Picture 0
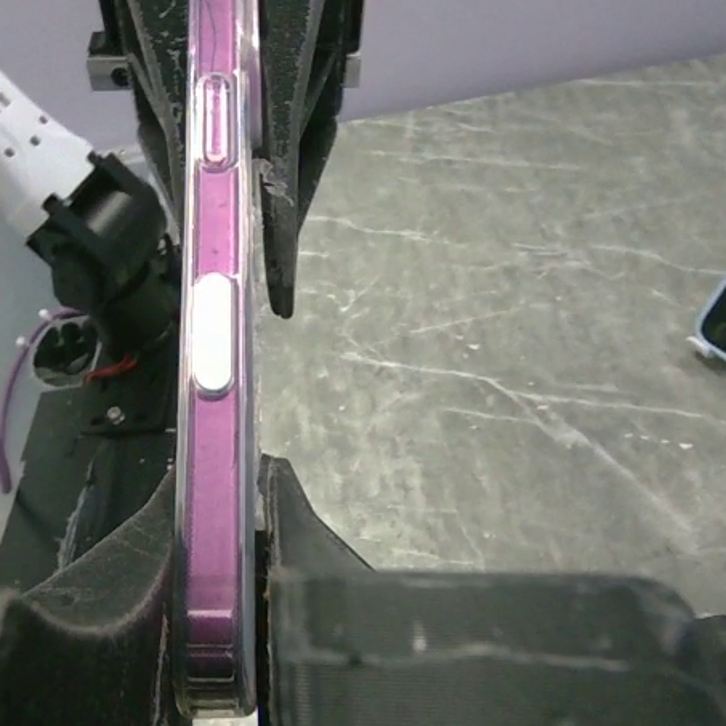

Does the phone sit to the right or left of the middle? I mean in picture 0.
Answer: left
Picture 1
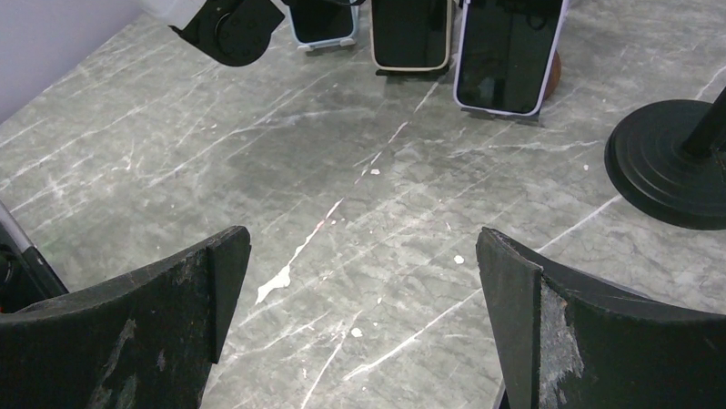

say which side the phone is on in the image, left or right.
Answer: right
